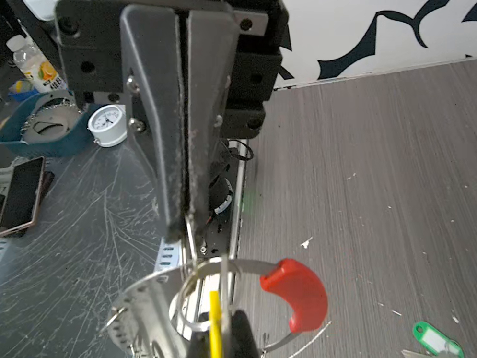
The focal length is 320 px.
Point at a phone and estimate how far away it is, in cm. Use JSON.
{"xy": [26, 186], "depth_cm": 68.0}
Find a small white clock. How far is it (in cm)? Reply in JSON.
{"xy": [106, 122], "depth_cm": 70.7}
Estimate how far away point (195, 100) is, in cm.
11.0
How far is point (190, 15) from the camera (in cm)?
12.2
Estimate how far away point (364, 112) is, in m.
0.572
